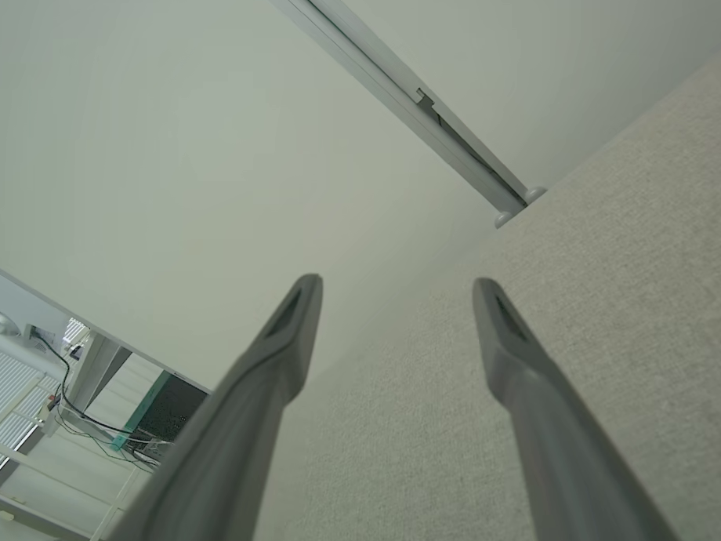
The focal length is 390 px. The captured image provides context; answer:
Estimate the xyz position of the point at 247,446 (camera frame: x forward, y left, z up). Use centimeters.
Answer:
(6.5, 1.9, -2.9)

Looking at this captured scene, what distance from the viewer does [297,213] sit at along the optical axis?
763 millimetres

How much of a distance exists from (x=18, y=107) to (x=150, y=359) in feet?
2.254

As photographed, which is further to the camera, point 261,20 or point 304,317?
point 261,20

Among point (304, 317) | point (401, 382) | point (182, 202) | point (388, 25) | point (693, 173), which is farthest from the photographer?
point (182, 202)

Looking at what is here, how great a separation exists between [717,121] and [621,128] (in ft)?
1.226

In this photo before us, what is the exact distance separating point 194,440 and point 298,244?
2.464 feet

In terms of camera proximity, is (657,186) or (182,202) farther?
(182,202)

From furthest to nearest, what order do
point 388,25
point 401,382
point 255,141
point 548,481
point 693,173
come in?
point 255,141
point 388,25
point 401,382
point 693,173
point 548,481

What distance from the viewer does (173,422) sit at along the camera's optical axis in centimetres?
205.2

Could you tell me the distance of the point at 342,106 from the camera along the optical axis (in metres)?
0.623

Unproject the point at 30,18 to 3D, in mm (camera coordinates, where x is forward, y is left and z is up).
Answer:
(648, 546, 417)

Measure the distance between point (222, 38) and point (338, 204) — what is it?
1.038 ft

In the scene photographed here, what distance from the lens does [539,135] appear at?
583mm

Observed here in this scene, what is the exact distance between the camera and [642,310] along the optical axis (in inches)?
7.52

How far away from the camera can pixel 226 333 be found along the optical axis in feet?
3.335

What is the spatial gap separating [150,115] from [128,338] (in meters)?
0.661

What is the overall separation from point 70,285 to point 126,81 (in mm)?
595

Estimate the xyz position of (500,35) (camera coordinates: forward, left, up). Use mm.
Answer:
(516, -197, 335)

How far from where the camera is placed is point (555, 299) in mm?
251

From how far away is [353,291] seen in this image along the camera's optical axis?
85.1 centimetres

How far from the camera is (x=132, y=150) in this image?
75.4cm

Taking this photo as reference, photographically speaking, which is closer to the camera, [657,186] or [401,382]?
[657,186]
